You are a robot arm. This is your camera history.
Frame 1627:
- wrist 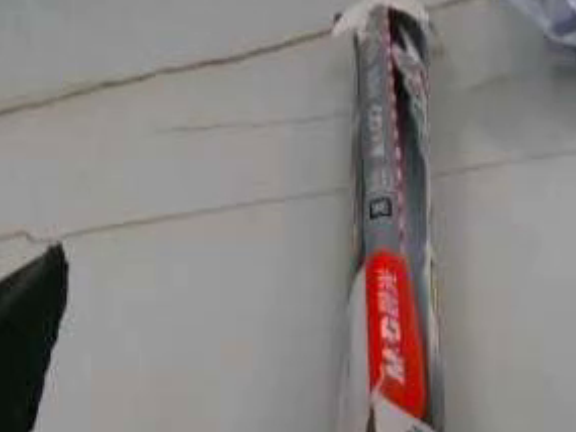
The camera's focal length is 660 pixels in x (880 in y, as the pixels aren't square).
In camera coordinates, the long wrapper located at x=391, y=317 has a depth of 0.174 m.
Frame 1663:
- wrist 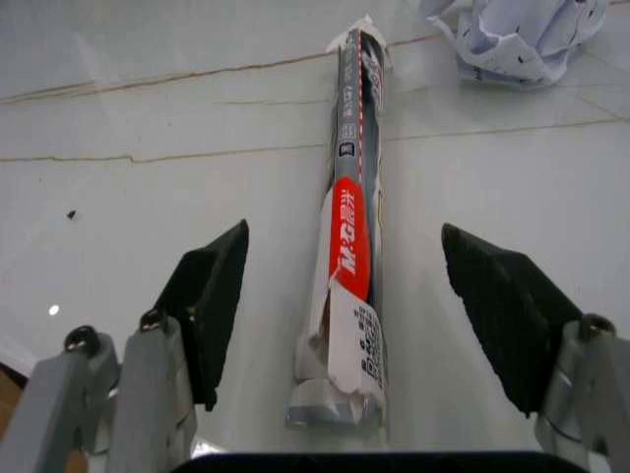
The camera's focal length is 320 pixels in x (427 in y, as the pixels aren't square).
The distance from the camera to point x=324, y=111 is 0.224 m.
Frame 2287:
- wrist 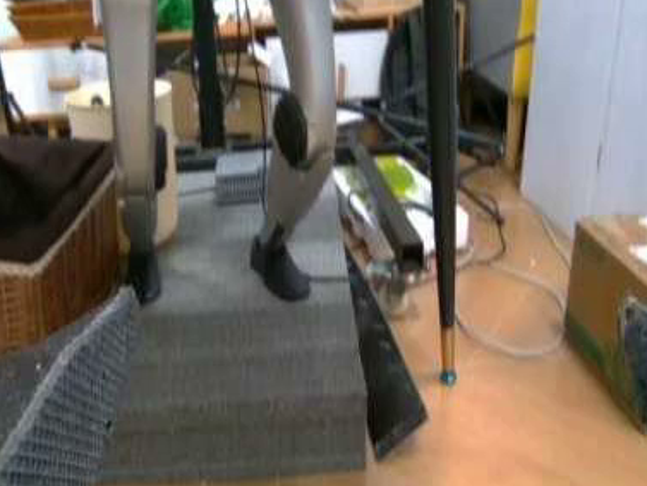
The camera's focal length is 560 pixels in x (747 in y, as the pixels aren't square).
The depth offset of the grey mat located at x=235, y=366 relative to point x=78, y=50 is -1.118 m.
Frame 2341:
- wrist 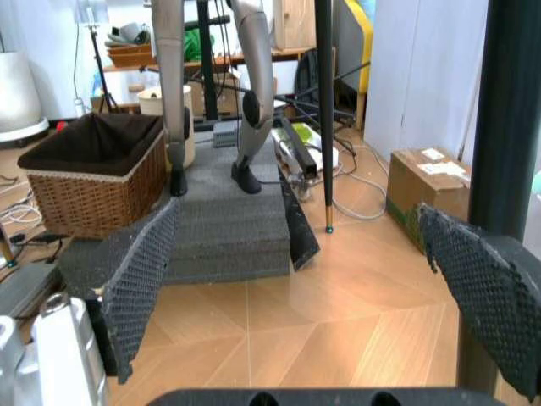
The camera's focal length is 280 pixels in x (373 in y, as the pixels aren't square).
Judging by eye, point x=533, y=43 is 0.231 m from the camera.
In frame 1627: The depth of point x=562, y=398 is 0.185 m.
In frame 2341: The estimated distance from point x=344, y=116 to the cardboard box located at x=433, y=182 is 1.168 m.
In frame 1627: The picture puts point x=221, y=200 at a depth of 0.274 m.
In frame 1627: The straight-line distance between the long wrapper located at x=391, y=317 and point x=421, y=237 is 0.035 m.
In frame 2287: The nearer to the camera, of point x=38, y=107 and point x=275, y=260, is point x=275, y=260.
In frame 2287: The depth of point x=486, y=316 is 1.297 m.
